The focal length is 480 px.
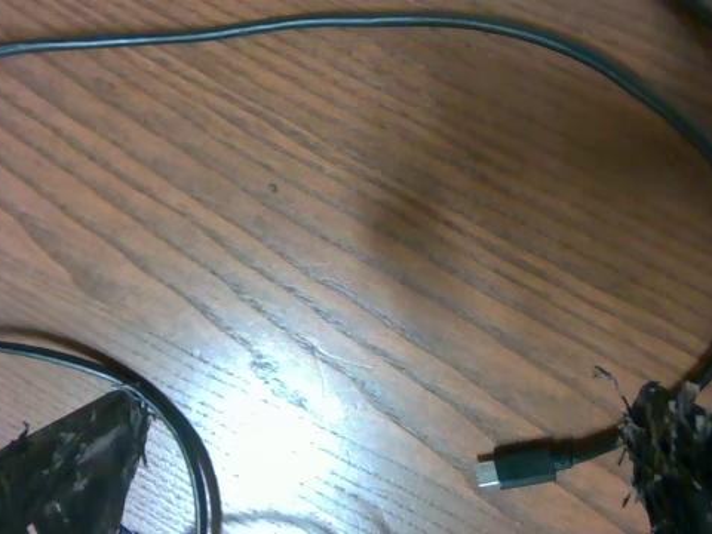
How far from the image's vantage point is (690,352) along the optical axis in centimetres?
15.9

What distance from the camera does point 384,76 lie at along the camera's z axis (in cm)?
17.2

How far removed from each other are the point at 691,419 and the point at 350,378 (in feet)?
0.398

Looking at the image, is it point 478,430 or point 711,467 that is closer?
point 711,467

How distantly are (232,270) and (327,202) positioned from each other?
4.6 cm

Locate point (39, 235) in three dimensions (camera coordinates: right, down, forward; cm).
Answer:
(-12.9, -1.3, 20.1)

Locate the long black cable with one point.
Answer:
(353, 22)

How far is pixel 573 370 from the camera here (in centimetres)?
16.7

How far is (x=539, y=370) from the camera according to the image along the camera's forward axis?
16.9 centimetres

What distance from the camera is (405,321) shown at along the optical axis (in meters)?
0.176

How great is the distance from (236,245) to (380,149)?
6.6 centimetres

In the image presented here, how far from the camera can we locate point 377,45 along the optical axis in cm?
17.1

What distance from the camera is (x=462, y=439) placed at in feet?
0.577

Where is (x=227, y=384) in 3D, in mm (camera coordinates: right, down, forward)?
(-50, 46, 191)

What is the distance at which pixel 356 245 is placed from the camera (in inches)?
6.99

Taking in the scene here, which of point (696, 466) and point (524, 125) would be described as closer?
point (696, 466)

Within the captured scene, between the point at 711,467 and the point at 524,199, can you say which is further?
the point at 524,199

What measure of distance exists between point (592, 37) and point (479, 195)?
0.064 metres
